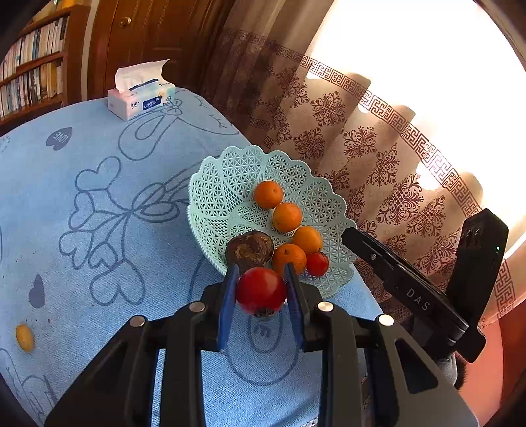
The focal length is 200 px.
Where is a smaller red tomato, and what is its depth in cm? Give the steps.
Position in the image: (317, 263)
Opposite edges: (317, 252), (317, 277)
Span in pixels = 277 - 252 = 25 px
Real span ~ 2.8 cm
Distance from the camera = focal length * real span / span in pixels = 200 * 2.8 / 25 = 22.4 cm
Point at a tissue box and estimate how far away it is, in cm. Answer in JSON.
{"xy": [141, 98], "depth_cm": 28.5}
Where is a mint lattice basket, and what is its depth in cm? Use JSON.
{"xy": [223, 183], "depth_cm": 25.9}
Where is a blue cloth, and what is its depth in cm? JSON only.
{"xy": [98, 213], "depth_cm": 18.4}
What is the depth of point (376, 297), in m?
0.450
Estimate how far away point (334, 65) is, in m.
0.484
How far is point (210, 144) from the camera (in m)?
0.327
